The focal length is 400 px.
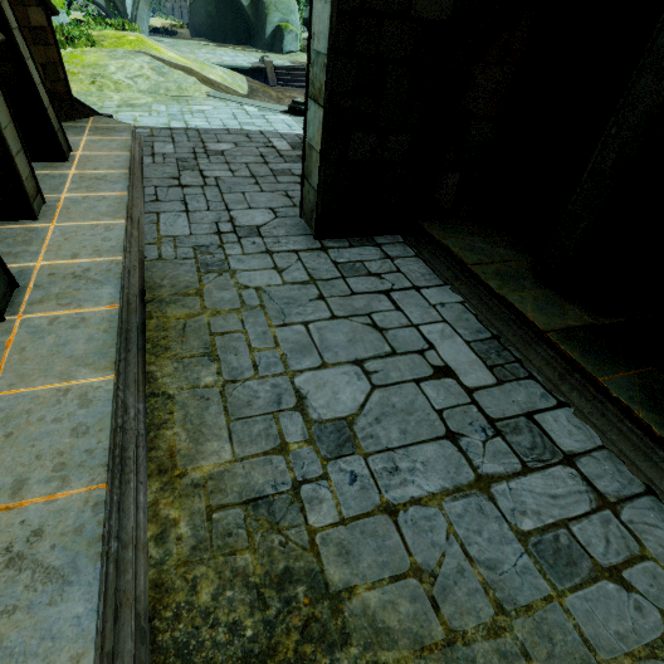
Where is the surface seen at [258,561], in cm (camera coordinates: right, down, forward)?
(-52, 163, 273)

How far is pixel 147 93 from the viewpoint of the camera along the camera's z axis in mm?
14511

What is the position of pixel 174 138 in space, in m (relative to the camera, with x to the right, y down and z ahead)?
(-4.04, -4.88, 10.55)

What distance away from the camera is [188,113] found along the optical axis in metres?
12.8

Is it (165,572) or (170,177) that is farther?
(170,177)

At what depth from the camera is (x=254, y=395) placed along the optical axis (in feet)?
13.0

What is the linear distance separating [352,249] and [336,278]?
1011mm

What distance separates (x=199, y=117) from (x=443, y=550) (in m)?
13.5

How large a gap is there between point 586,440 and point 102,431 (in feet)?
14.4

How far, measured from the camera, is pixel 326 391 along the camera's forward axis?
408 cm

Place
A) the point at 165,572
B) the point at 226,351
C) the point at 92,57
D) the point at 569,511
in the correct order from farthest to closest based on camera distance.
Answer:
the point at 92,57
the point at 226,351
the point at 569,511
the point at 165,572

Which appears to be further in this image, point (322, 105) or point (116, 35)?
point (116, 35)

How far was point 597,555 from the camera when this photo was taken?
9.87 ft

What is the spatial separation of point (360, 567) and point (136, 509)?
1689mm

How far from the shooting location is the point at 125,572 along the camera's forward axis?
8.22ft

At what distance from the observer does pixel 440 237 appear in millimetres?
6636

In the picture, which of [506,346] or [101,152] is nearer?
[506,346]

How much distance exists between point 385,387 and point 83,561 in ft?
9.56

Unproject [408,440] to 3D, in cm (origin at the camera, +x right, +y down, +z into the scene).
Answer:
(70, 102, 369)

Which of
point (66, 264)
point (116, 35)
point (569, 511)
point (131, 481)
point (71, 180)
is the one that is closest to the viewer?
point (131, 481)

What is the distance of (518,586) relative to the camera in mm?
2767

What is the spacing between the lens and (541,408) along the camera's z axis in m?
4.20

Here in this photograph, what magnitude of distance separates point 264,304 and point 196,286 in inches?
38.9
